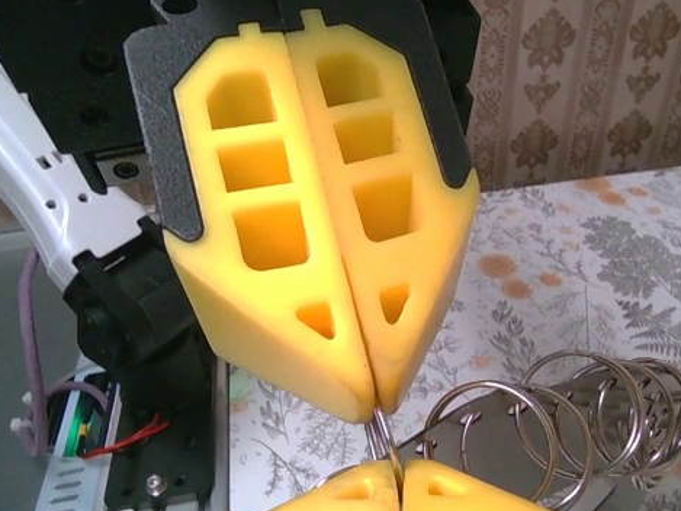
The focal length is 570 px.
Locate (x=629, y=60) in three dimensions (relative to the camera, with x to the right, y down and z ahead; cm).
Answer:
(36.8, -24.9, 69.6)

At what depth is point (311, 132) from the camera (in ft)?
0.30

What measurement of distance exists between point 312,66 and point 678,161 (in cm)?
87.0

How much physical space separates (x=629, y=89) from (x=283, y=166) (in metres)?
0.77

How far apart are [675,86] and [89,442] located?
2.599 ft

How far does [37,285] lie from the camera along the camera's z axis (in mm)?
612

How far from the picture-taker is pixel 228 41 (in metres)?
0.10

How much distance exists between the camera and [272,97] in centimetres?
9.4

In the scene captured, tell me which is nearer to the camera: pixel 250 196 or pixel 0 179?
pixel 250 196

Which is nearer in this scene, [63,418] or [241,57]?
[241,57]

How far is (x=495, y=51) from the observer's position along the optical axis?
0.67 m

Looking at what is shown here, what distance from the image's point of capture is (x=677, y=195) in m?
0.66

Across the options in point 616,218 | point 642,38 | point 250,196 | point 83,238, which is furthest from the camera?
point 642,38

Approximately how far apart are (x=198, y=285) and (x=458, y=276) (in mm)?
43

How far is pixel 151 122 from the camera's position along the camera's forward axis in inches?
3.61

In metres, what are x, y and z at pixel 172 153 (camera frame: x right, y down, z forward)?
(-0.026, -0.016, 0.090)

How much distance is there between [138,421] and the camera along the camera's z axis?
1.439ft

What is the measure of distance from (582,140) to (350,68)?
0.74 meters

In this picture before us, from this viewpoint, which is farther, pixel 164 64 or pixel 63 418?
pixel 63 418

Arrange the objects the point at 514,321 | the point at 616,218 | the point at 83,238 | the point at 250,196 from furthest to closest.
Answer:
the point at 616,218
the point at 514,321
the point at 83,238
the point at 250,196

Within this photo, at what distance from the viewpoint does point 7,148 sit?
0.36 meters

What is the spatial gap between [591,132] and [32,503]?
738mm

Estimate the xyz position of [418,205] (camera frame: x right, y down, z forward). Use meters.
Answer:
(0.013, -0.008, 0.093)
